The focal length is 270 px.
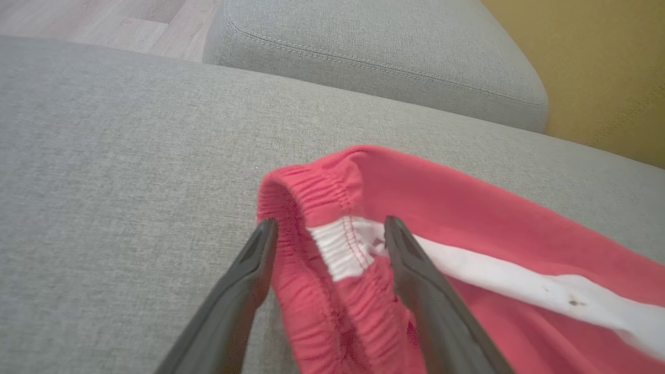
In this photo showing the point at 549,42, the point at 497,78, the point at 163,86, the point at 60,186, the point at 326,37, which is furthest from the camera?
the point at 549,42

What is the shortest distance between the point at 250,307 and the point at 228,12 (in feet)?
1.324

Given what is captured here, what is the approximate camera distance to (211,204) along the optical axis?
0.133 m

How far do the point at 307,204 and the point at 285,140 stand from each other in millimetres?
97

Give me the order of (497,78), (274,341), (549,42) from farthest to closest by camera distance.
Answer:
(549,42) > (497,78) > (274,341)

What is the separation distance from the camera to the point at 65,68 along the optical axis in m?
0.179

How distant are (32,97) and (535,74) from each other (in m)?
0.642

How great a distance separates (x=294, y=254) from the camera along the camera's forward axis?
0.103 m

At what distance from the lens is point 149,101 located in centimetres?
17.3

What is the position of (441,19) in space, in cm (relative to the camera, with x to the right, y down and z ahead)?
(17.2, -26.4, 43.3)

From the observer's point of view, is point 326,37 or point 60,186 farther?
point 326,37

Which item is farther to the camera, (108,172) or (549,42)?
(549,42)

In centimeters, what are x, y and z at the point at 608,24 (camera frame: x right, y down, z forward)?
(44.1, -26.1, 41.8)

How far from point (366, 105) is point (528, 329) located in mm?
189

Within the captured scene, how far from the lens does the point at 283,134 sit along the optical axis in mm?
179

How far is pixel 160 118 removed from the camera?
164mm

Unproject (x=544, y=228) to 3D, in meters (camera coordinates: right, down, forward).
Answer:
(0.107, 0.021, 0.133)

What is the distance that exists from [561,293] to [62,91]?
29.1cm

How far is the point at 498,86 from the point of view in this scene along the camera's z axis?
1.335ft

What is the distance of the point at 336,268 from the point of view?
3.36 inches

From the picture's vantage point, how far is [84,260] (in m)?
0.104

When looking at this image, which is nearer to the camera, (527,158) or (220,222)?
(220,222)

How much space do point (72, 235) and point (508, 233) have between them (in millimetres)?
198
